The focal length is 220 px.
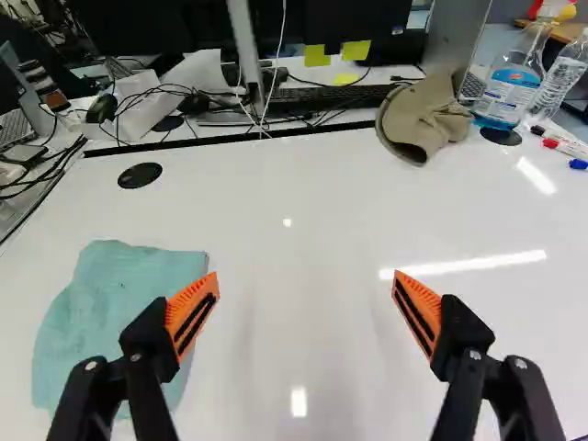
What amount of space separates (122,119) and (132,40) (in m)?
0.185

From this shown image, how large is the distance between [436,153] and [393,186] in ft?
0.508

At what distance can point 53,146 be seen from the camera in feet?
2.089

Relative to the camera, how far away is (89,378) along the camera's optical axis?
93 mm

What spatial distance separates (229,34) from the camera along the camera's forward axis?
0.516 meters

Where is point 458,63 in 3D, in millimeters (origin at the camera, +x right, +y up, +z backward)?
(398, 418, -545)

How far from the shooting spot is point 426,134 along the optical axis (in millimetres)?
462

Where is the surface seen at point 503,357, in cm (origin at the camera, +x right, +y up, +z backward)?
(22.1, -14.3, -23.4)

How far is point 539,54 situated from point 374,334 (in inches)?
24.83

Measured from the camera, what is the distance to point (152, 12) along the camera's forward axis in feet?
1.499

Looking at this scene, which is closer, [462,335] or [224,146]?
[462,335]

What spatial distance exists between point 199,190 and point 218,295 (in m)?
0.306

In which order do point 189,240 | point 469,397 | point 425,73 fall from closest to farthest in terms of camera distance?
point 469,397 < point 189,240 < point 425,73

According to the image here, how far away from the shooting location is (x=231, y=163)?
482 mm

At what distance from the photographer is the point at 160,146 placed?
54.0cm

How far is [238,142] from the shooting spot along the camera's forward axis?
532 mm

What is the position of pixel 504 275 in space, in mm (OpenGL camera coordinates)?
(277, -64, -294)

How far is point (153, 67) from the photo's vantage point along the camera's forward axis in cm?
62.2

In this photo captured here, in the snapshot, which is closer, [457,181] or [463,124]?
[457,181]

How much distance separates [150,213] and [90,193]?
0.162 m

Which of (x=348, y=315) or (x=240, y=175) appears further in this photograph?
(x=240, y=175)

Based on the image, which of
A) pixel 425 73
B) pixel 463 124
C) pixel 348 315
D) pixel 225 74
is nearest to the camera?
pixel 348 315

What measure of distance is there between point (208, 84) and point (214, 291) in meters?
0.698
